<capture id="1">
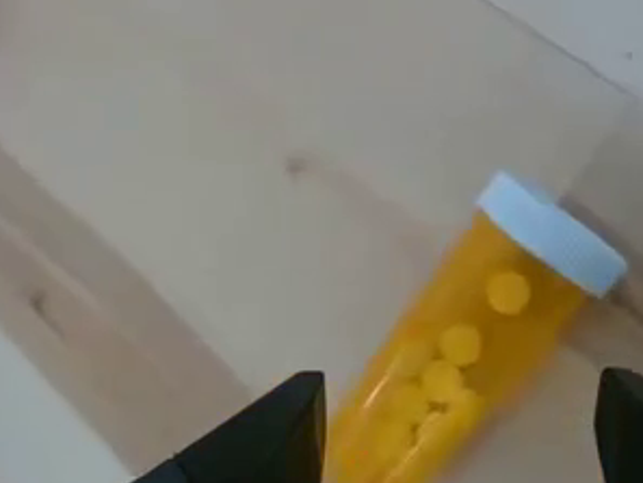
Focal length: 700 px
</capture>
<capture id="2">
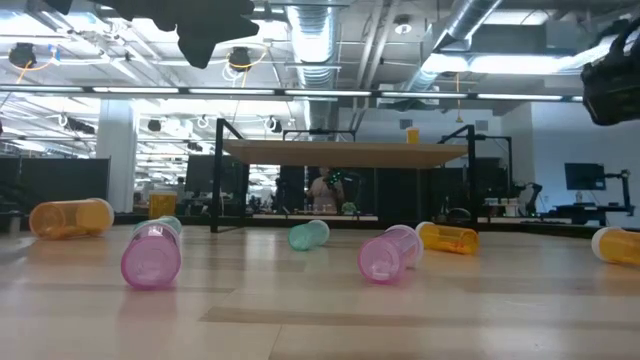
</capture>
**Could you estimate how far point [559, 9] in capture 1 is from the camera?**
Around 124mm

